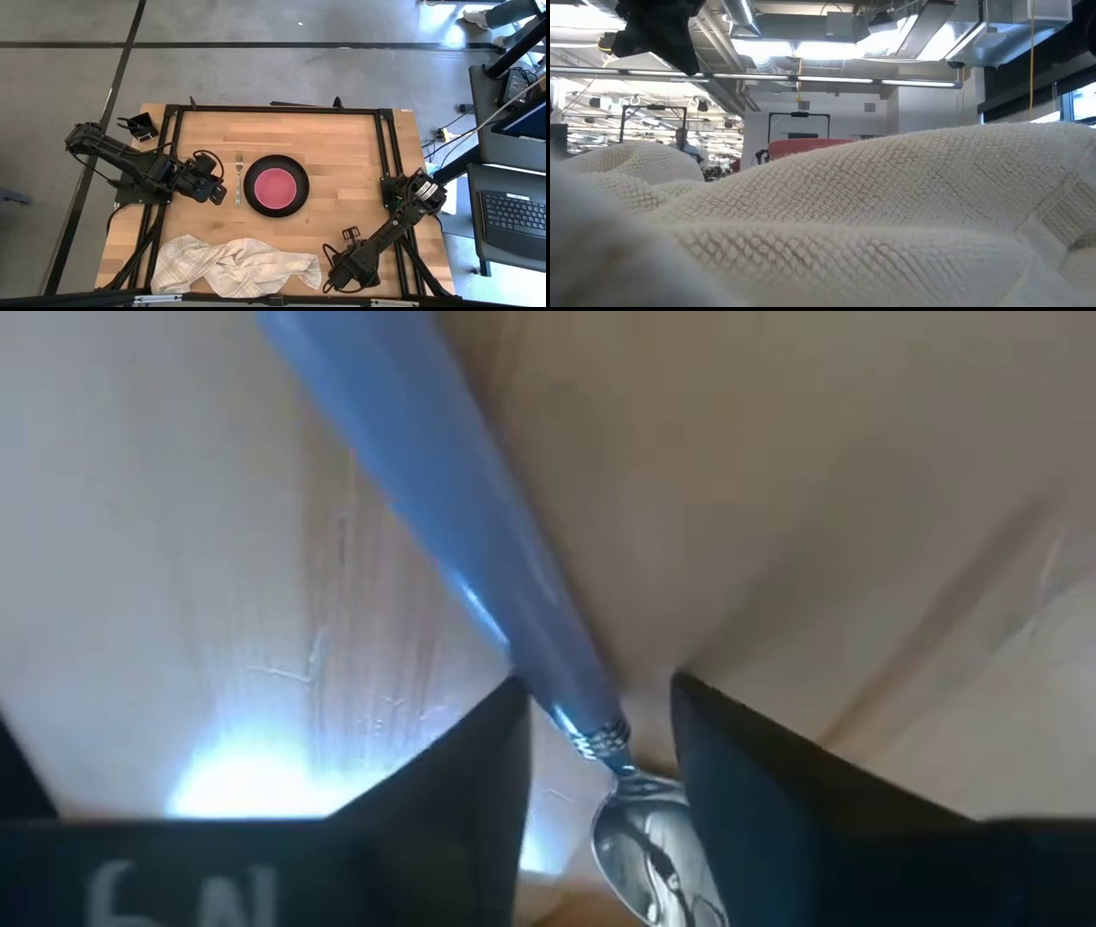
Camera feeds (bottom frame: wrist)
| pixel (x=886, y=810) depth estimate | 2.3 inches |
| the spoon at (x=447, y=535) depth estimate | 2.9 inches |
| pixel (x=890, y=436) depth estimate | 2.7 inches |
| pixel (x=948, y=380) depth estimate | 2.5 inches |
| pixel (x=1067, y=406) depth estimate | 2.6 inches |
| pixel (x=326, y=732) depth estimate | 4.5 inches |
